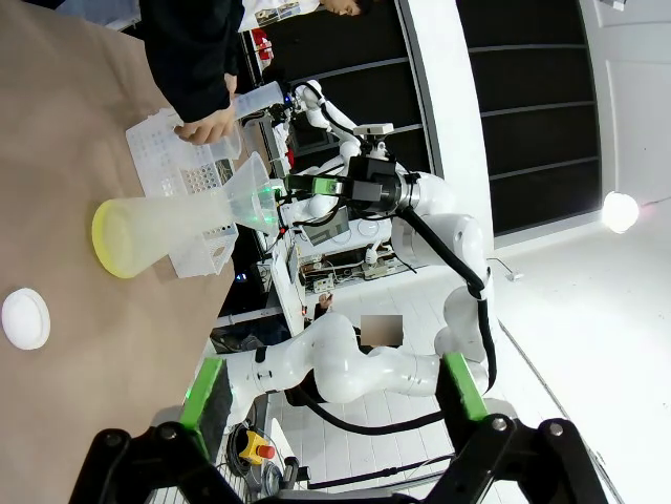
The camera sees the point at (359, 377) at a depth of 0.80 metres.
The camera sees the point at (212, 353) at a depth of 0.99 metres.
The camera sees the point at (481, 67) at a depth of 3.98 metres.
